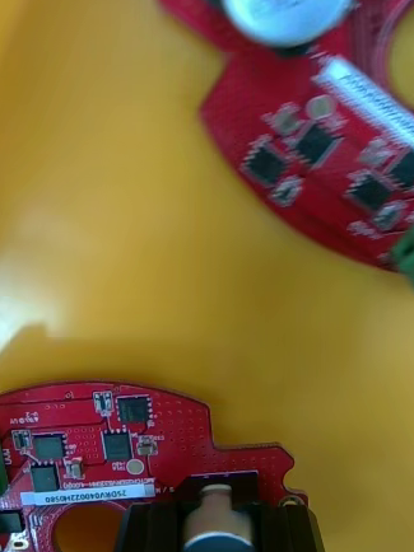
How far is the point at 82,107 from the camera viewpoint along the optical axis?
0.285 feet

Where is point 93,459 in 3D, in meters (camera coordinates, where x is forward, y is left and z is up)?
(0.105, 0.024, -0.039)

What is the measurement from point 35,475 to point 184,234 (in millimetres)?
60

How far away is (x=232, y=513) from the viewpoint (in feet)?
0.316

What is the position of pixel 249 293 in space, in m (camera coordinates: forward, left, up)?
(0.101, -0.008, -0.003)

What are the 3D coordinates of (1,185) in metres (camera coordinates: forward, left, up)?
(0.093, 0.038, 0.017)

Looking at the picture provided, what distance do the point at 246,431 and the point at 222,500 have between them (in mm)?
19

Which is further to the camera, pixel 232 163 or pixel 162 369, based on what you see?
pixel 162 369

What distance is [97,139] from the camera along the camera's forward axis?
8.9 centimetres

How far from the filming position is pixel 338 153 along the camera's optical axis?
0.279 ft

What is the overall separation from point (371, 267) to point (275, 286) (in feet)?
0.063

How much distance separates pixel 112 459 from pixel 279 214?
6.2 cm

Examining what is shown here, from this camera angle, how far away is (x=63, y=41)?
8.3cm

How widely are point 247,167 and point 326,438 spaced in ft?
0.217

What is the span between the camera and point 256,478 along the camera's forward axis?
0.343 feet

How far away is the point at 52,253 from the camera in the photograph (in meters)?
0.099

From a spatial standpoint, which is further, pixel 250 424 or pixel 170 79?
pixel 250 424

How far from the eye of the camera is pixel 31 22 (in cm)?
8.2

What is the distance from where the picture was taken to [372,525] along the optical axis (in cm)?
12.6

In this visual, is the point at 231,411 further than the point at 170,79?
Yes

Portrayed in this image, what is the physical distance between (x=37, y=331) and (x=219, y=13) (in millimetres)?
70
